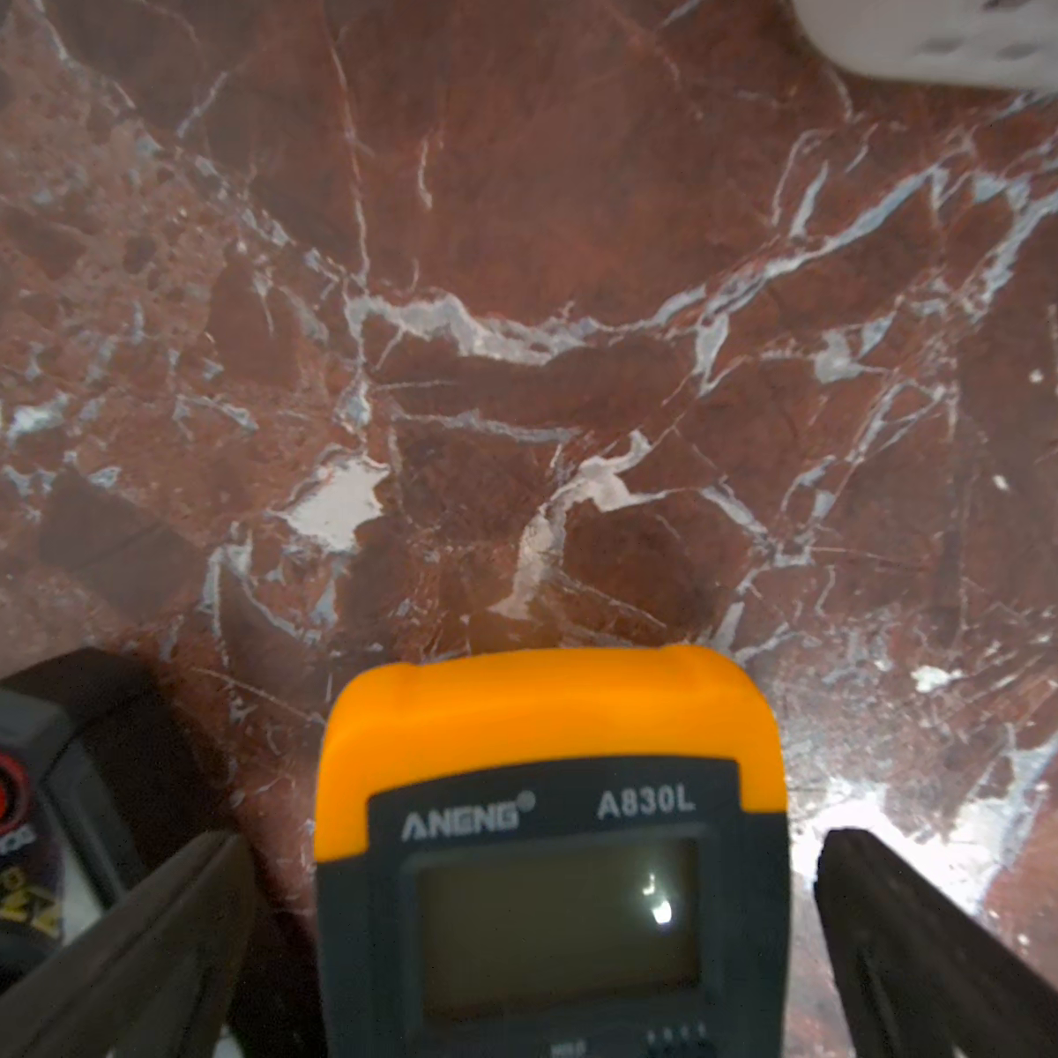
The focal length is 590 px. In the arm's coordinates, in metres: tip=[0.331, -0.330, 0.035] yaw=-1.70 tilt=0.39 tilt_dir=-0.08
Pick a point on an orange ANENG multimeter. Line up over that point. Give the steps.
Orange ANENG multimeter: at (552, 824)
Spot straight below the gripper: (532, 861)
Error right in the image ≈ 0.004 m
Error up in the image ≈ 0.012 m
Image right, in the arm's axes = (cos(yaw), sin(yaw)) = (cos(-1.70), sin(-1.70)) = (-0.129, -0.992)
Image up, in the arm's axes = (-sin(yaw), cos(yaw)) = (0.992, -0.129)
Move = error right · image right + error up · image up = 0.004 · (-0.129, -0.992) + 0.012 · (0.992, -0.129) = (0.011, -0.006) m
Goal = tip + move = (0.331, -0.330) + (0.011, -0.006) = (0.342, -0.336) m
Length of the move = √(0.011² + (-0.006)²) = 0.013 m
Lined up to begin with (within 0.02 m)? 0.013 < 0.02, so yes
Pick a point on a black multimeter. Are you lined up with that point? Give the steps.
Black multimeter: at (73, 706)
Spot straight below the gripper: (532, 861)
Error right in the image ≈ -0.074 m
Error up in the image ≈ 0.023 m
Image right, in the arm's axes = (cos(yaw), sin(yaw)) = (cos(-1.70), sin(-1.70)) = (-0.129, -0.992)
Image up, in the arm's axes = (-sin(yaw), cos(yaw)) = (0.992, -0.129)
Move = error right · image right + error up · image up = -0.074 · (-0.129, -0.992) + 0.023 · (0.992, -0.129) = (0.032, 0.070) m
Goal = tip + move = (0.331, -0.330) + (0.032, 0.070) = (0.363, -0.260) m
Length of the move = √(0.032² + 0.070²) = 0.077 m
Lined up (within 0.02 m)? 0.077 ≥ 0.02, so no
